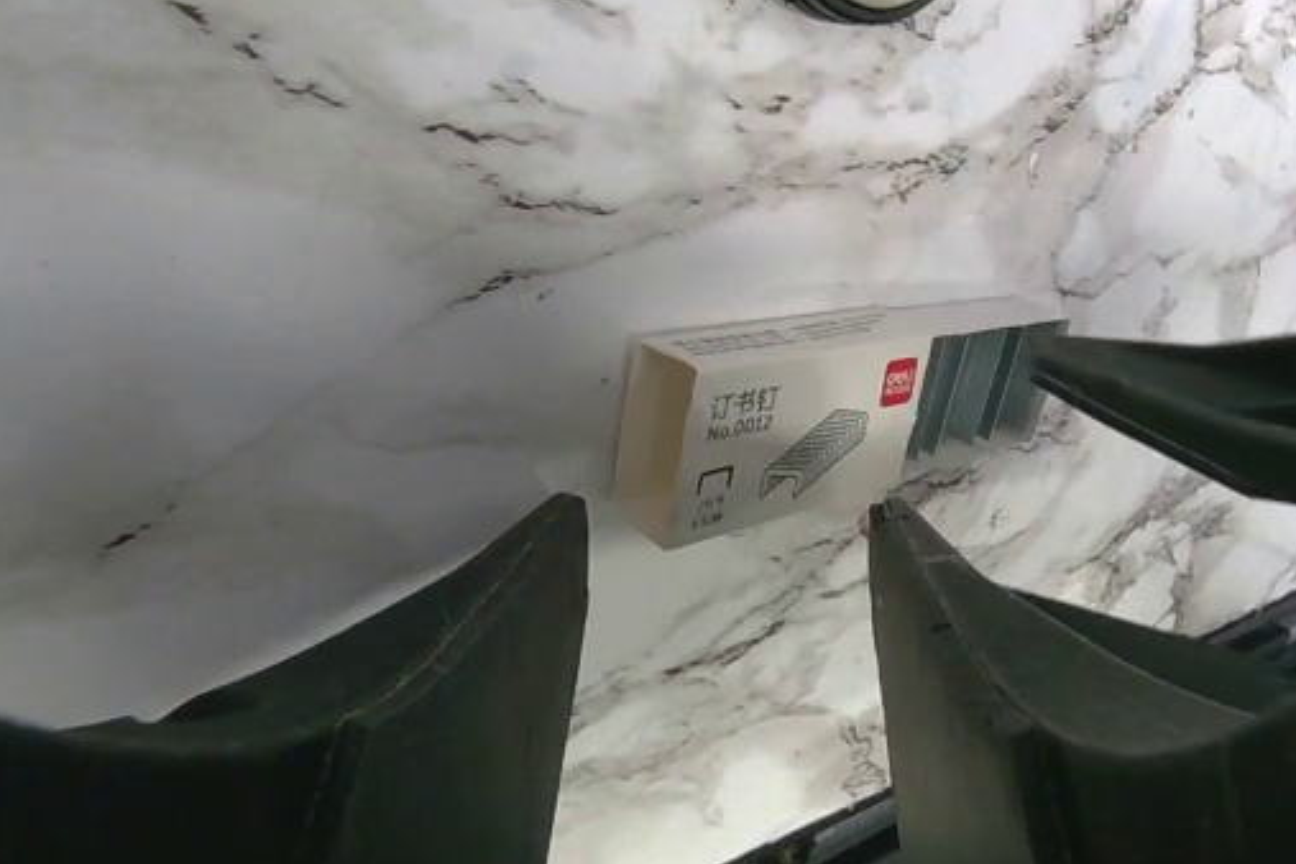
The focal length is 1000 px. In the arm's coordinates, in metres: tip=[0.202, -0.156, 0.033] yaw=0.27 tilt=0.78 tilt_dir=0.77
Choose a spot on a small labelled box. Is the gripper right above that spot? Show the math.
Small labelled box: pixel (755, 423)
Where the gripper would land: (698, 494)
Error right in the picture ≈ 0.010 m
Error up in the picture ≈ 0.010 m
Picture right, in the arm's axes = (cos(yaw), sin(yaw)) = (cos(0.27), sin(0.27)) = (0.964, 0.267)
Picture up, in the arm's axes = (-sin(yaw), cos(yaw)) = (-0.267, 0.964)
Move = error right · picture right + error up · picture up = 0.010 · (0.964, 0.267) + 0.010 · (-0.267, 0.964) = (0.007, 0.012) m
Goal = tip + move = (0.202, -0.156) + (0.007, 0.012) = (0.209, -0.144) m
Length of the move = √(0.007² + 0.012²) = 0.014 m
Lined up (within 0.02 m)? 0.014 < 0.02, so yes
